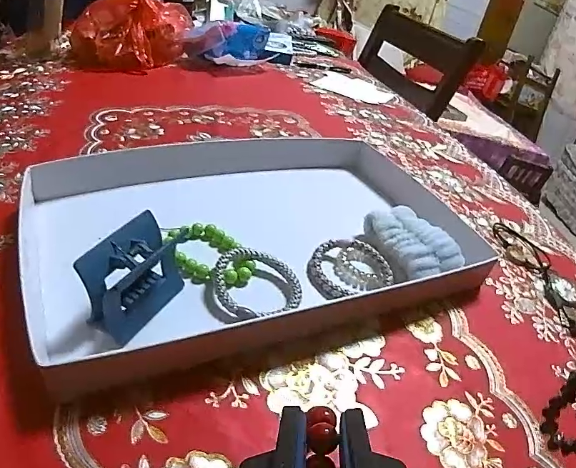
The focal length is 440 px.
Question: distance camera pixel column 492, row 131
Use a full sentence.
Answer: From the lens, pixel column 492, row 131 is about 211.4cm away.

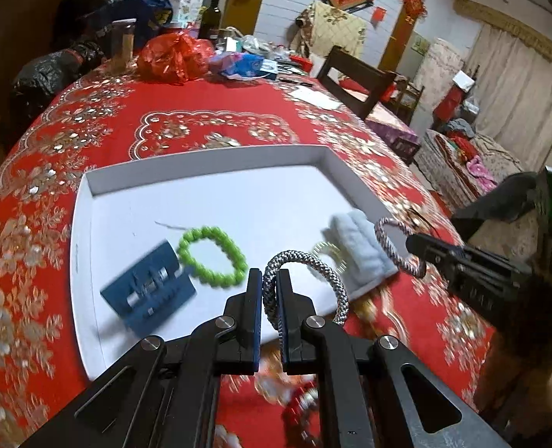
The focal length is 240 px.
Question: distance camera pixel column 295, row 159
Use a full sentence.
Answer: From the lens, pixel column 295, row 159 is about 34.0cm away.

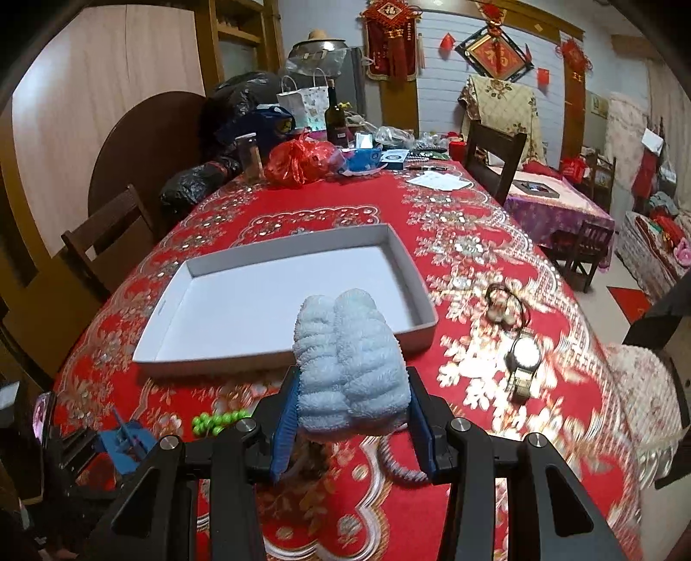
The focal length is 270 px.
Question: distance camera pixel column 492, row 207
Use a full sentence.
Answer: From the lens, pixel column 492, row 207 is about 49.2cm away.

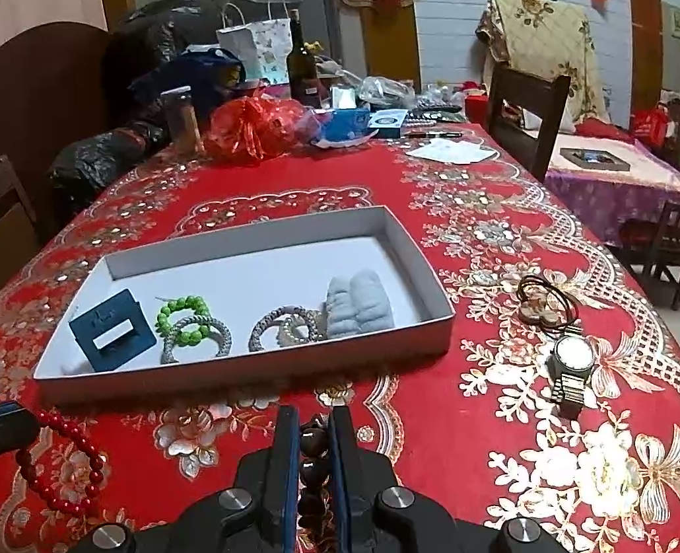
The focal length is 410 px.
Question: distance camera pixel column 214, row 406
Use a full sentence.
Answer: From the lens, pixel column 214, row 406 is about 27.0cm away.

